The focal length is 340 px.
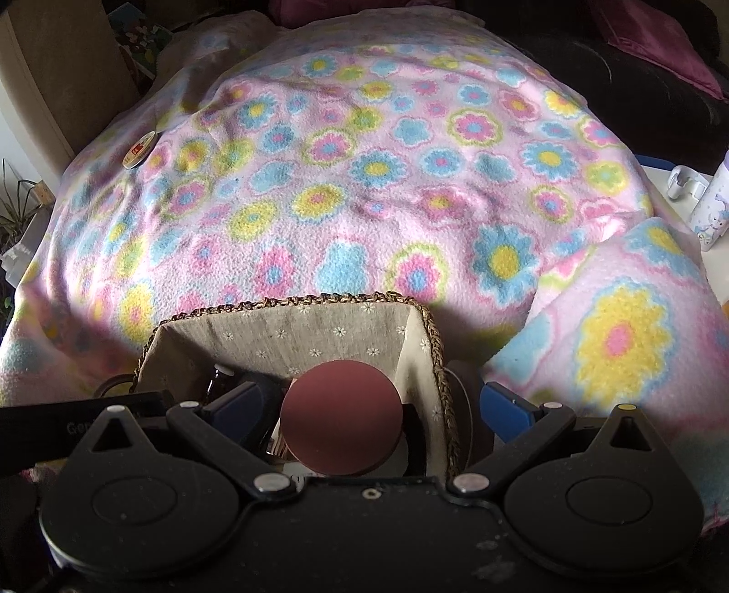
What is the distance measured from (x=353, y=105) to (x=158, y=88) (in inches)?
24.21

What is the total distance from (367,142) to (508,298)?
0.849 ft

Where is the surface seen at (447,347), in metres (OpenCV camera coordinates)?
(0.054, 0.034, 0.246)

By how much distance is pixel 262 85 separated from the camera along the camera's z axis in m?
0.431

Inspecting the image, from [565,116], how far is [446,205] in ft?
0.837

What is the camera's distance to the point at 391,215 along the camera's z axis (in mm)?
281

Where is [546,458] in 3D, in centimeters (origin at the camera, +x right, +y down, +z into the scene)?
(4.1, 3.7, 6.7)

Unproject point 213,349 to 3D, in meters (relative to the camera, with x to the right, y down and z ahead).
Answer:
(-0.135, 0.040, 0.262)

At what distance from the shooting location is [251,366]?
278mm

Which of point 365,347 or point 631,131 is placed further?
point 631,131

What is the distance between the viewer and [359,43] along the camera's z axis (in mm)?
543

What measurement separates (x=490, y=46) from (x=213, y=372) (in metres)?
0.763

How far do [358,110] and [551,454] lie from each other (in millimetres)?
449

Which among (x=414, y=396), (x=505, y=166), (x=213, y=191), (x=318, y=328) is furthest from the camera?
(x=213, y=191)

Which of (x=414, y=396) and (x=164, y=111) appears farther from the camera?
(x=164, y=111)

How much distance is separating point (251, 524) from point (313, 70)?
59.7 centimetres

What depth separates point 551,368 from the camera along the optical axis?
0.157 metres

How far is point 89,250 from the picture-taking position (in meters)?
0.324

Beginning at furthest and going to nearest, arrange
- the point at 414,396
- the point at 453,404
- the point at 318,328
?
1. the point at 318,328
2. the point at 414,396
3. the point at 453,404

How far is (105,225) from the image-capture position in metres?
0.345

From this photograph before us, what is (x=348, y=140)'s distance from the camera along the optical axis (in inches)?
15.08

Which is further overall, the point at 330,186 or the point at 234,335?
the point at 330,186

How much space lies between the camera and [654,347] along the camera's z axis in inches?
3.99
